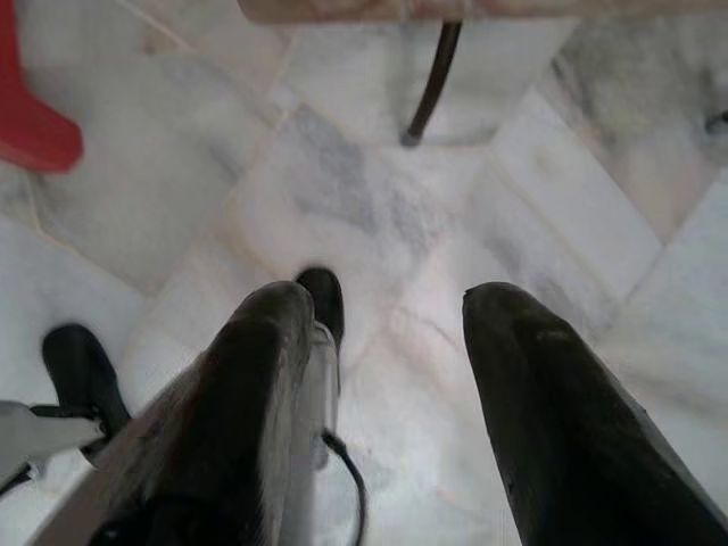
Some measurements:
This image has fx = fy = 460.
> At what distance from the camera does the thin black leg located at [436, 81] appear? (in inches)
Its depth is about 20.7 inches.
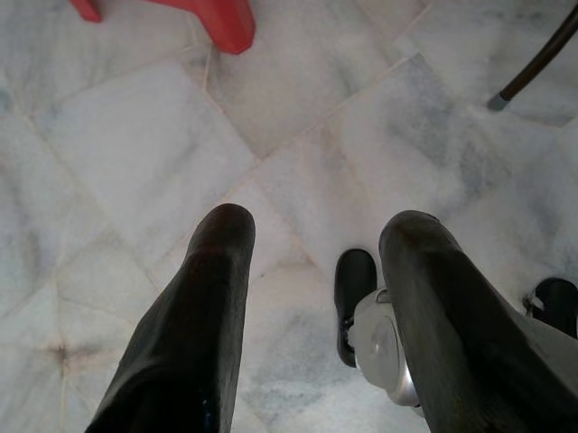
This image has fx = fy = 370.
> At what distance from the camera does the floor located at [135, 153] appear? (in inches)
Its depth is about 26.7 inches.
